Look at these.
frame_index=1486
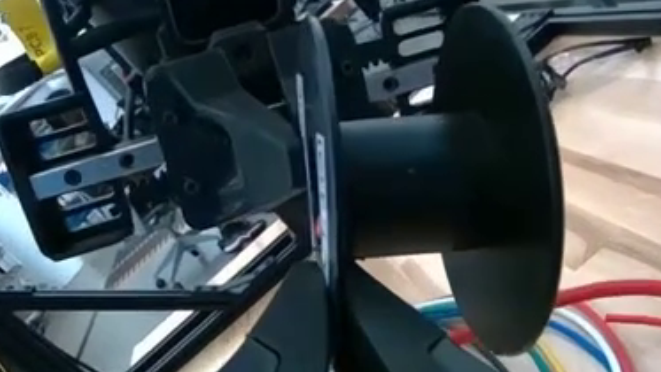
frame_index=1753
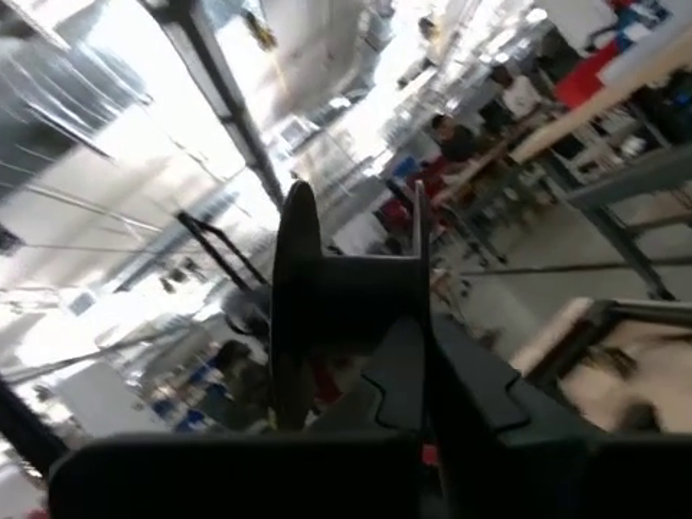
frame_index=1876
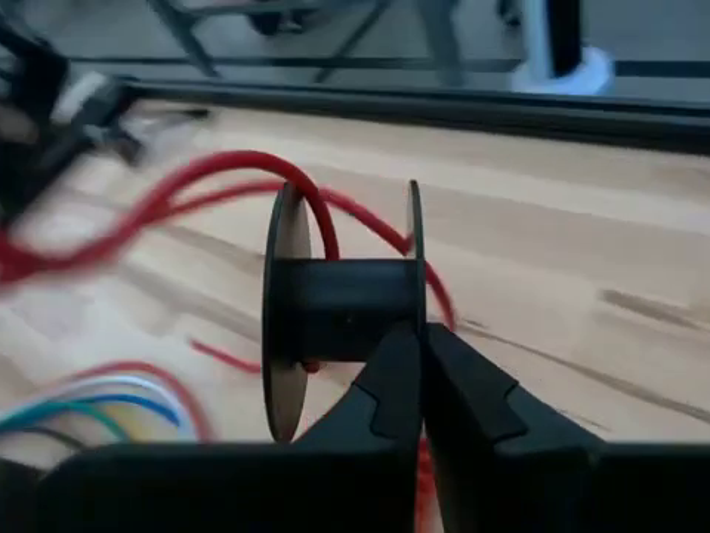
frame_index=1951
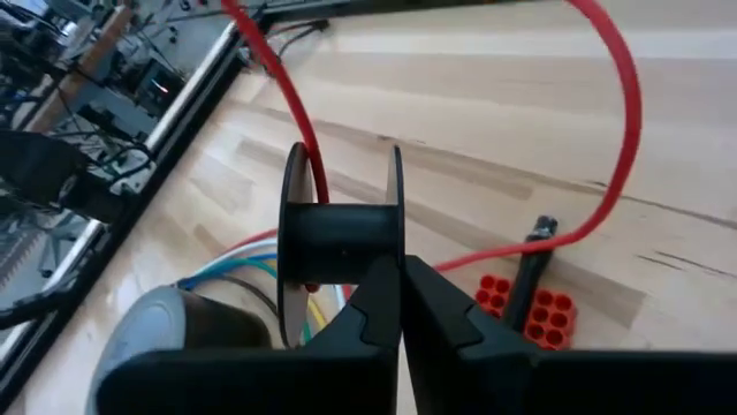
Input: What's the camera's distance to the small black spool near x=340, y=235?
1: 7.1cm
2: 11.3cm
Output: 2
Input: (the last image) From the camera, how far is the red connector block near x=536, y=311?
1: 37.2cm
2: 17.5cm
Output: 2
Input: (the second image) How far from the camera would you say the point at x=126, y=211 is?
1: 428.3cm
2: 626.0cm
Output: 1
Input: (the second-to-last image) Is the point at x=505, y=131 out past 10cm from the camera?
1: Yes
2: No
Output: 1
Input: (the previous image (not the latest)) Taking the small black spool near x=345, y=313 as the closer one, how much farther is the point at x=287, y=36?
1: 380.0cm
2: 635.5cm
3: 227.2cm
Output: 3
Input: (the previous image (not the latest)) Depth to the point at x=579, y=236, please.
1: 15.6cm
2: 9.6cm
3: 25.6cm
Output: 3
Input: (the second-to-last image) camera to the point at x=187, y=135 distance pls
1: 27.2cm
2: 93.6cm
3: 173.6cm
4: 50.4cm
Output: 4
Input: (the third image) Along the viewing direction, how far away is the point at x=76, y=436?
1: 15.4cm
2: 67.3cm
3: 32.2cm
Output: 3
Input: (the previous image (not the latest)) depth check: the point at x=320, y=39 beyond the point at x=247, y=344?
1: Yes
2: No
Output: 1
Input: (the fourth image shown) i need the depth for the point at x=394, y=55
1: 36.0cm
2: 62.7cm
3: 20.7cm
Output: 1
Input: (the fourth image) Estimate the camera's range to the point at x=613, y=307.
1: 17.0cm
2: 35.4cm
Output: 1
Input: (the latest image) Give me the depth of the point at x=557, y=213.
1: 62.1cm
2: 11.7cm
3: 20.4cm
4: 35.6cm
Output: 3
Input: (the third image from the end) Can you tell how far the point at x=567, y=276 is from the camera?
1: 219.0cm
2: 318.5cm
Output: 2
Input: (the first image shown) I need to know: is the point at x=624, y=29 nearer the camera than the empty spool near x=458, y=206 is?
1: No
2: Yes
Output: 1
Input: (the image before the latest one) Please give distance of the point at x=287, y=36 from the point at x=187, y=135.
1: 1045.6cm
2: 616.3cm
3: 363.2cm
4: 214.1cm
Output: 4
